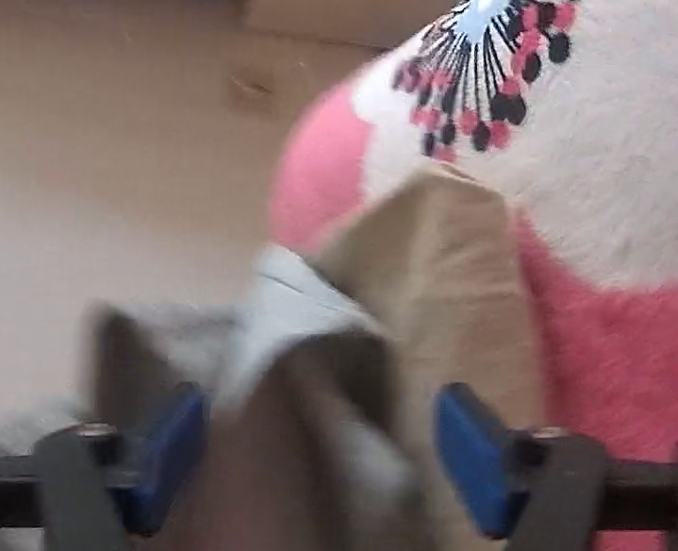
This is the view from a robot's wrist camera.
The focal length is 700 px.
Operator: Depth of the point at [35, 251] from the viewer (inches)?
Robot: About 41.7 inches.
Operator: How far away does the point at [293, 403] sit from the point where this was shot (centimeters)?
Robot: Looks like 16.4 centimeters.
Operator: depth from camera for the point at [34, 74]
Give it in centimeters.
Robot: The depth is 112.2 centimeters.
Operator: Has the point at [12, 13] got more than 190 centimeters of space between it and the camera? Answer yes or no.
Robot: No
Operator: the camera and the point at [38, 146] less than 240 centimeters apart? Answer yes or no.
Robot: Yes
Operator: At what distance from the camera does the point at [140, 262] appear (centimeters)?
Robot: About 112.2 centimeters from the camera.
